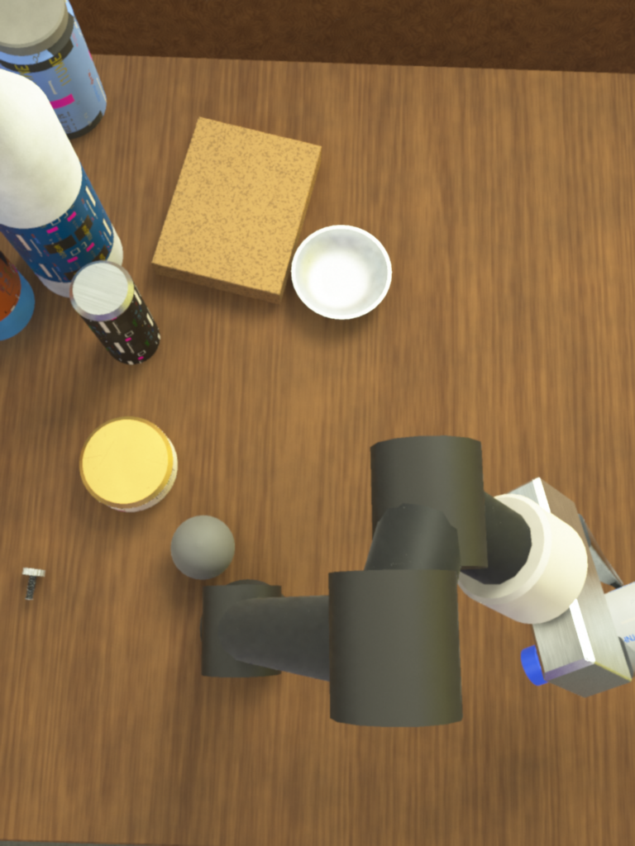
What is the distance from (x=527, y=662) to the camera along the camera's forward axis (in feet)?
2.143

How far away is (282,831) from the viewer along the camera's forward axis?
0.715 meters

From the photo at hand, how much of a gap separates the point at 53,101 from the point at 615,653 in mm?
681

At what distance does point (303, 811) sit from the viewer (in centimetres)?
71.9

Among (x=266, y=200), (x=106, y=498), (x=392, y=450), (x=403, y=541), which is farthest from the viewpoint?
(x=266, y=200)

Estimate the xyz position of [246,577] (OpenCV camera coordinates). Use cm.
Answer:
(-6.5, 14.2, 76.1)

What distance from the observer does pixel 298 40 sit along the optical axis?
1.255 meters

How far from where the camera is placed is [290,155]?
0.823m

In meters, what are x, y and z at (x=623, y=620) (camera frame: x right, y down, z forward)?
(0.221, 0.143, 0.598)

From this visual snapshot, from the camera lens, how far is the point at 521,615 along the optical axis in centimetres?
50.6

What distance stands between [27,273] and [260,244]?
235 millimetres

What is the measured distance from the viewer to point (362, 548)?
76.8 centimetres

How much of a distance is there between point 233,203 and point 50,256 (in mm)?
189

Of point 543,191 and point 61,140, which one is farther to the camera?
point 543,191

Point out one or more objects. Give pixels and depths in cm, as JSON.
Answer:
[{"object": "bolt", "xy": [32, 580], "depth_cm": 74.5}, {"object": "ball", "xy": [202, 547], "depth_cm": 71.0}]

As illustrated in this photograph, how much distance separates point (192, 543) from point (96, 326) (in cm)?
20.1

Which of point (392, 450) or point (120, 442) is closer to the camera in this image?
point (392, 450)

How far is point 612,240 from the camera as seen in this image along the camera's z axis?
838mm
